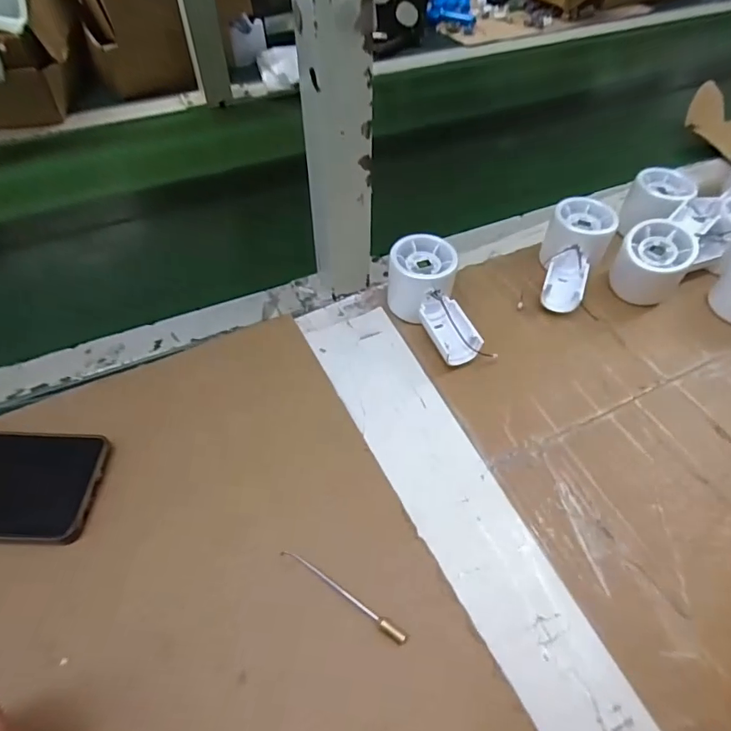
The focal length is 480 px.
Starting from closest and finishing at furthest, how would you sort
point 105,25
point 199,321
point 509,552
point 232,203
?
point 509,552
point 199,321
point 105,25
point 232,203

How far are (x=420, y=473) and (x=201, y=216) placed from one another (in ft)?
2.389

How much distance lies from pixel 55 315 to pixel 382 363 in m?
0.812

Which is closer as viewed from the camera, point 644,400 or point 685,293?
point 644,400

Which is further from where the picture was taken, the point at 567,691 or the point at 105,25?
the point at 105,25

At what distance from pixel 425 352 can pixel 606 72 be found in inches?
43.45

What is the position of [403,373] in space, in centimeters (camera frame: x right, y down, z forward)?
(3.2, 0.7, 41.0)

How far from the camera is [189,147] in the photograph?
0.992 metres

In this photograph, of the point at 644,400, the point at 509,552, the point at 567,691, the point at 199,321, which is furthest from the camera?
the point at 199,321

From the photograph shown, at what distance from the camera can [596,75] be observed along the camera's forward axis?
1.128 m

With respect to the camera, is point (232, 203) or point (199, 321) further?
point (232, 203)

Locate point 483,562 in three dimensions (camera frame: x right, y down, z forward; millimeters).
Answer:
(78, 130, 319)

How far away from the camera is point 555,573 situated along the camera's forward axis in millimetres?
315

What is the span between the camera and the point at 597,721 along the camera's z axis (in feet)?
0.883

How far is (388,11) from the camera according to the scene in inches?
32.25

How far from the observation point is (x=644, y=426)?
38.5cm

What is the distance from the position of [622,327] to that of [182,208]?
72.5cm

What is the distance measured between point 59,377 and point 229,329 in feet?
0.477

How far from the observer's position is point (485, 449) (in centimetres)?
36.6

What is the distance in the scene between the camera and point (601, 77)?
1.132 meters

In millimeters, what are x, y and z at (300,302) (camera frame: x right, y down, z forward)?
(-62, -61, 464)

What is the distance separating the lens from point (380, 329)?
1.448ft

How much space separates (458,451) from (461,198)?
451 millimetres
